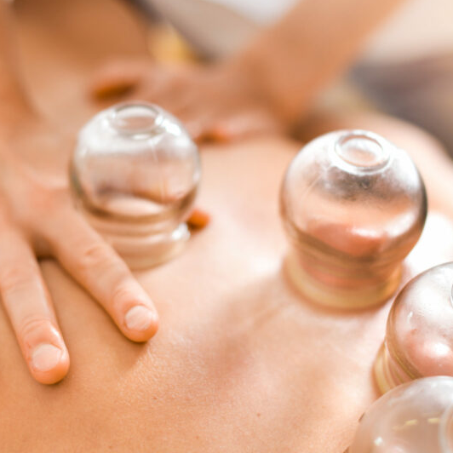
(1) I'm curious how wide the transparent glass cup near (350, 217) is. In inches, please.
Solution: 2.2 inches
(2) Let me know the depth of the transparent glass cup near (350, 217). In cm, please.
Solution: 37.0 centimetres
